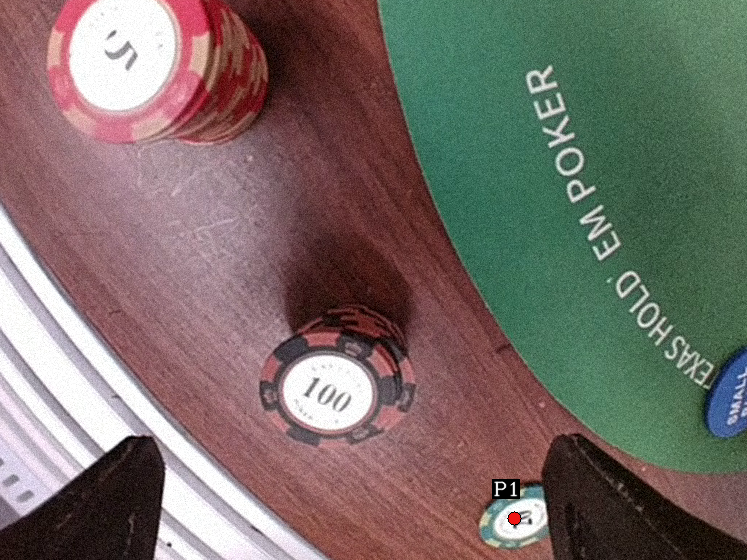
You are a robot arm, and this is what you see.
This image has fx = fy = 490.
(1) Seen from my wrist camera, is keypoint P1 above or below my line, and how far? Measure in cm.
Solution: Move 10.9 cm down.
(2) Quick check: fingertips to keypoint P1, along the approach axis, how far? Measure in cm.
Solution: 4.7 cm along the approach axis.
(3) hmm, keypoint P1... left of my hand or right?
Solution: right
